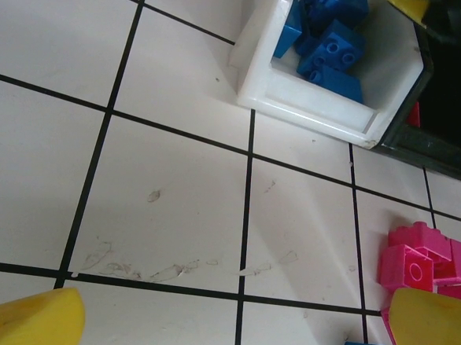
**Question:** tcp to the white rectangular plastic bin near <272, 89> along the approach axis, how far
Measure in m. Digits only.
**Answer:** 0.146

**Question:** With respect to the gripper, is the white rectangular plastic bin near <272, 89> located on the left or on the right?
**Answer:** right

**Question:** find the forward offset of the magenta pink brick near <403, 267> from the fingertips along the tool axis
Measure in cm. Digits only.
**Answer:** 10.8

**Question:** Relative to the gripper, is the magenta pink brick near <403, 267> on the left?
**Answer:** no

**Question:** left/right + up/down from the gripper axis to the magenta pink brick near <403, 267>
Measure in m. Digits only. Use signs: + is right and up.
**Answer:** (0.122, -0.077)

